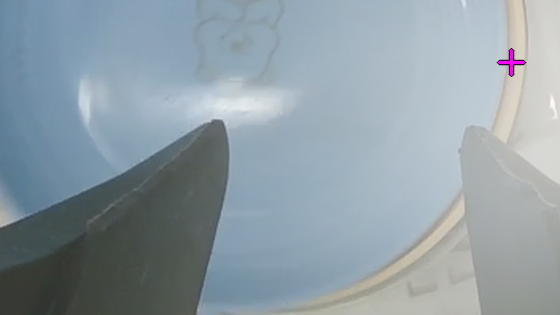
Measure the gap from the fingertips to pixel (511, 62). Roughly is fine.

9 cm

